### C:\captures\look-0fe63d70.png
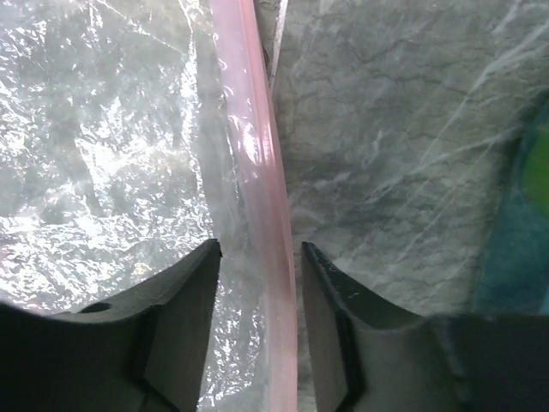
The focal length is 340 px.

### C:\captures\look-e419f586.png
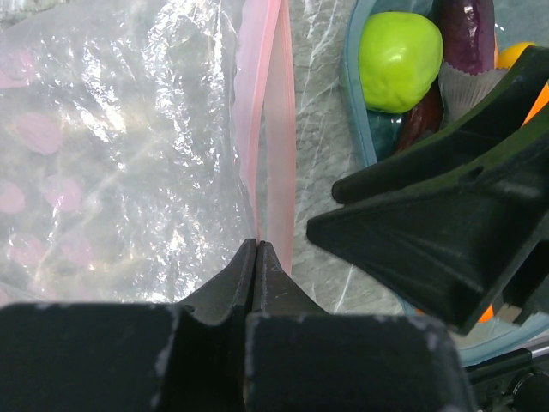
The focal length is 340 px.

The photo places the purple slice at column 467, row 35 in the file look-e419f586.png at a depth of 265 mm.
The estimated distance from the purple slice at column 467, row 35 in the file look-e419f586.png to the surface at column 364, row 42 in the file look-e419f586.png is 89 mm.
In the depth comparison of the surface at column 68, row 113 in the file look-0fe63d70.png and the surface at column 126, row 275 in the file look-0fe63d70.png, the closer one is the surface at column 68, row 113 in the file look-0fe63d70.png.
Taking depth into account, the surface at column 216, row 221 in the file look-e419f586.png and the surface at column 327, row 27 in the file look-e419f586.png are 205 mm apart.
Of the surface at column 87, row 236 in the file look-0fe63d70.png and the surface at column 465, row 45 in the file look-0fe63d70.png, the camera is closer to the surface at column 465, row 45 in the file look-0fe63d70.png.
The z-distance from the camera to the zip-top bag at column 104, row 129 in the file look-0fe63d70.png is 153 mm.
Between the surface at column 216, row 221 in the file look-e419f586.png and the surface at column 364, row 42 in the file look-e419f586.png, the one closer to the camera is the surface at column 364, row 42 in the file look-e419f586.png.
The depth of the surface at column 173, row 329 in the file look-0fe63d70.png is 71 mm.
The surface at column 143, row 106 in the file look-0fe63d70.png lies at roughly 149 mm from the camera.
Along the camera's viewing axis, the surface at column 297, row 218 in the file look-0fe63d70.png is 175 mm out.
